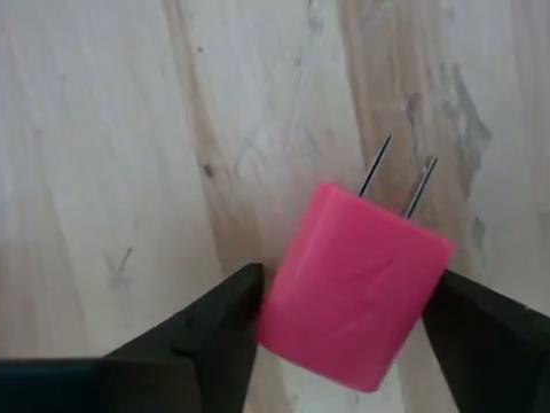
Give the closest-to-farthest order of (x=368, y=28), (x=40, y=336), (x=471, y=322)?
(x=471, y=322) → (x=368, y=28) → (x=40, y=336)

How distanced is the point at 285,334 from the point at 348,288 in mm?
18

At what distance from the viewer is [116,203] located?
0.115m

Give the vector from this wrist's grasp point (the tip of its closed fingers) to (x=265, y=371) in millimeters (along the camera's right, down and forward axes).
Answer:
(-22, 32, 9)

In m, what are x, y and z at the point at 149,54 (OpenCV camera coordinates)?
(-0.035, -0.043, 0.109)

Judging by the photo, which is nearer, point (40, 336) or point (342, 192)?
point (342, 192)

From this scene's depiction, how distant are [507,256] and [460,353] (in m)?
0.042

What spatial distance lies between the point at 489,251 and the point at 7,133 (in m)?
0.147

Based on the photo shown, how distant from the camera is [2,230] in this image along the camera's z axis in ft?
0.393

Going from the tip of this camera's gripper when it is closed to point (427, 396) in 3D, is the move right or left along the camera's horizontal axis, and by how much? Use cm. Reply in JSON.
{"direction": "right", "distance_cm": 2.9}

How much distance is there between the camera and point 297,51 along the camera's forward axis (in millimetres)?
104

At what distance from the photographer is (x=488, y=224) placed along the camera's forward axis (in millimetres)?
104

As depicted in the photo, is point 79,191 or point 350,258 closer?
point 350,258

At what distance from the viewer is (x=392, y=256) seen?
0.083 metres

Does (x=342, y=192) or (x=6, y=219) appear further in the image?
(x=6, y=219)

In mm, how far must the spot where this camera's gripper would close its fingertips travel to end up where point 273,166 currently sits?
37

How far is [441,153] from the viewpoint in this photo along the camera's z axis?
0.339 ft

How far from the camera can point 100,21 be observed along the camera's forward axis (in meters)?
0.109

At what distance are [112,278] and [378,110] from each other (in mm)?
94

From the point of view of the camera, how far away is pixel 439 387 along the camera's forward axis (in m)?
0.112

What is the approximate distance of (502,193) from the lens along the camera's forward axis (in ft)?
0.337

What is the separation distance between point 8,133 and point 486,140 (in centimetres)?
14.0

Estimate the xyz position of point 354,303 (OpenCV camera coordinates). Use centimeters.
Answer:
(1.9, 2.3, 8.5)

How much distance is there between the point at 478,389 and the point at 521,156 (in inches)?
2.61

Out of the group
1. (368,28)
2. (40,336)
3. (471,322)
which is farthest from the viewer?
(40,336)

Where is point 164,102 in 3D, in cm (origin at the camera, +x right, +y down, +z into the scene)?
(-3.2, -3.0, 11.0)

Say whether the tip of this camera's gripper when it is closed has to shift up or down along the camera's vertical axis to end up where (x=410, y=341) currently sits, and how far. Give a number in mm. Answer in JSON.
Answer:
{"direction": "down", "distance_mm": 21}
